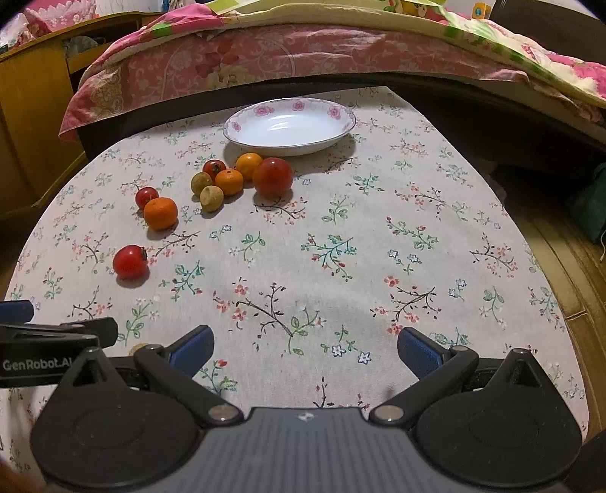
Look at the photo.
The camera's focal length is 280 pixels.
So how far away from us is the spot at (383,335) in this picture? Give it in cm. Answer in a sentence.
I'd estimate 19.0 cm.
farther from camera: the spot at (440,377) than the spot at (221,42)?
No
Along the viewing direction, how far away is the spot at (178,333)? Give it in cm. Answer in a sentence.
It's 19.2 cm away.
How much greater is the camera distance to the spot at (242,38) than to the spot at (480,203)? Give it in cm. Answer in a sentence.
Depth difference is 8.9 cm.
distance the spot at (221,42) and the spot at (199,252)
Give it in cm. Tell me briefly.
Roughly 39.9 cm in a straight line.
